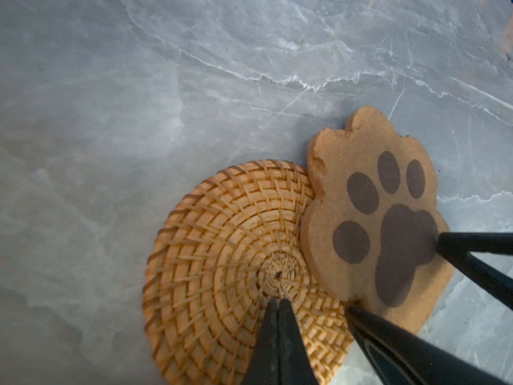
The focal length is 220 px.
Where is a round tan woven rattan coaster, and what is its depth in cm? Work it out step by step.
Pixel: (219, 240)
Edges: (143, 312), (308, 267)
Size in the image = √((308 - 143)² + (312 - 267)²) = 171 px
Actual size ≈ 7.1 cm
Depth = focal length × actual size / size in the image = 220 × 7.1 / 171 = 9.1 cm
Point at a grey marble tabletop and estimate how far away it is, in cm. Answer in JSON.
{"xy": [112, 99], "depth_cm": 9.3}
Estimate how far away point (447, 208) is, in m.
0.162
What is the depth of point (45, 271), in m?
0.076
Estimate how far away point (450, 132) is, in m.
0.178
